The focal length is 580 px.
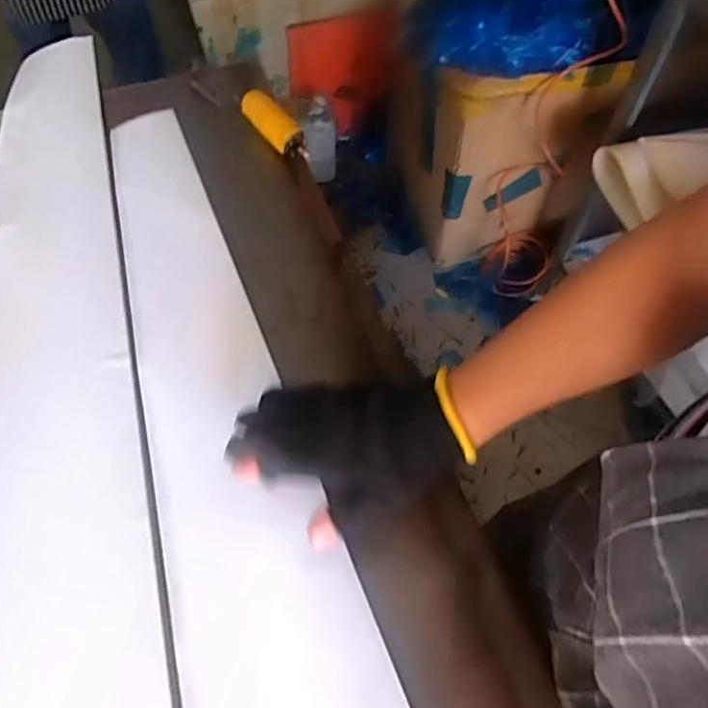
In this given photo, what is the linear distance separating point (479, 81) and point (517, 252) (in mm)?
512

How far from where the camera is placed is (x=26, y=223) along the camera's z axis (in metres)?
0.635

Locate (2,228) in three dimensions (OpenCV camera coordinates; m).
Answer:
(-0.398, -0.143, 0.627)

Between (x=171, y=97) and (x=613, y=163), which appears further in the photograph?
(x=613, y=163)

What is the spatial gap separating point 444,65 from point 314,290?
77.6 cm

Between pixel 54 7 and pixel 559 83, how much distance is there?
46.10 inches

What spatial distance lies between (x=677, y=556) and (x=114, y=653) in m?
0.401

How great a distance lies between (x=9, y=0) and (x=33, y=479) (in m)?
1.273

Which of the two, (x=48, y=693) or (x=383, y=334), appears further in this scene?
(x=383, y=334)

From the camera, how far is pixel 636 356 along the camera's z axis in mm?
364

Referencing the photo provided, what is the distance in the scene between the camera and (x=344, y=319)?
56.3 cm

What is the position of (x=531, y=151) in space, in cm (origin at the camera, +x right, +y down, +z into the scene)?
(39.0, -44.8, 124.6)

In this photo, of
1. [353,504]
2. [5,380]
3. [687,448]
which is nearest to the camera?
[687,448]

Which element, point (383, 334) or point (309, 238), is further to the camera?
point (309, 238)

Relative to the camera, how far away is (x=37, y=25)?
130.0 cm

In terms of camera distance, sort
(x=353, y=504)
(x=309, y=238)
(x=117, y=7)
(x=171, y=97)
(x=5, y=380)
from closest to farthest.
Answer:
(x=353, y=504) → (x=5, y=380) → (x=309, y=238) → (x=171, y=97) → (x=117, y=7)

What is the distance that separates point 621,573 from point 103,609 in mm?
391

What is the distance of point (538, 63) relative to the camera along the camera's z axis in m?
1.073

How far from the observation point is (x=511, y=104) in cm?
112.8

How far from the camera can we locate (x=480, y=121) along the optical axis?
3.837 feet

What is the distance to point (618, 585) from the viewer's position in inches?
9.58

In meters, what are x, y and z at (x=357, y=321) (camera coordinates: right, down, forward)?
(0.003, -0.034, 0.563)

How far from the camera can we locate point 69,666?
0.440 metres
